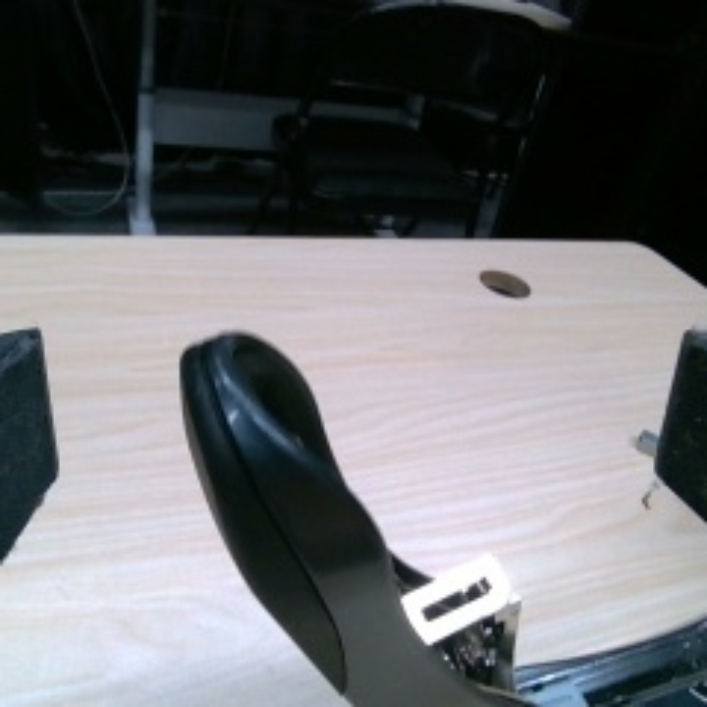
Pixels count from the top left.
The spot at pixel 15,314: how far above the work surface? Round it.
0.00 m

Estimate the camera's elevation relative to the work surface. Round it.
0.27 m

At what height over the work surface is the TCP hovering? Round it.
0.21 m

